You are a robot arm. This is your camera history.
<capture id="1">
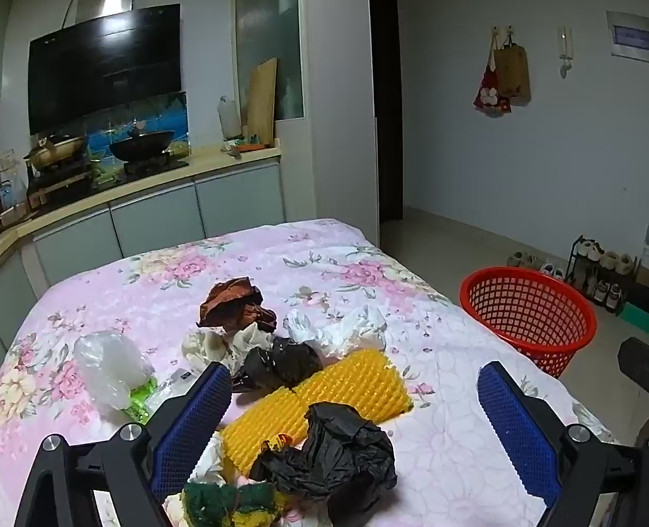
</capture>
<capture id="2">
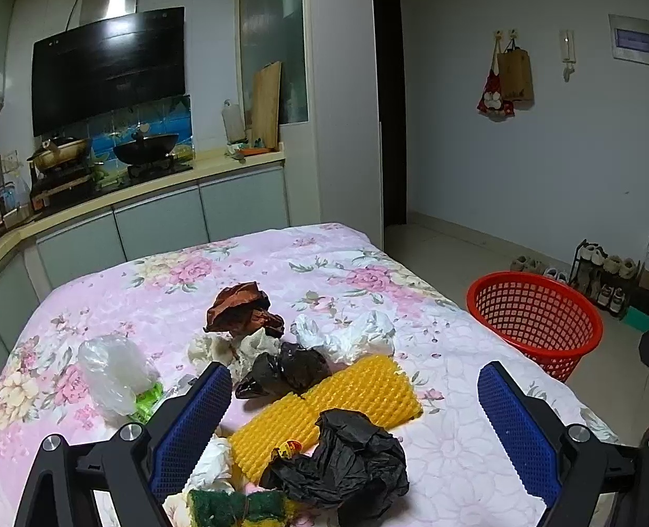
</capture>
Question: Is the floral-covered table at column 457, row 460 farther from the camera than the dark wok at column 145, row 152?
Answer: Nope.

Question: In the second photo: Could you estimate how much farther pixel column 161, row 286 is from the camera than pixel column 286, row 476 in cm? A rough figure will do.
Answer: 32 cm.

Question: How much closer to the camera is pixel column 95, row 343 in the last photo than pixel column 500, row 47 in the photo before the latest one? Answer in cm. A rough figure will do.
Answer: 127 cm.

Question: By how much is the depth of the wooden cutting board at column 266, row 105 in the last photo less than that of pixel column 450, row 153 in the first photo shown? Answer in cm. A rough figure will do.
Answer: 86 cm.

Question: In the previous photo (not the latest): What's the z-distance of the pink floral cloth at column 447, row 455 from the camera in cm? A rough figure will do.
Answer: 19 cm.

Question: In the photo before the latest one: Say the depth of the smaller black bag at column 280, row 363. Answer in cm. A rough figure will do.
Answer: 25 cm.

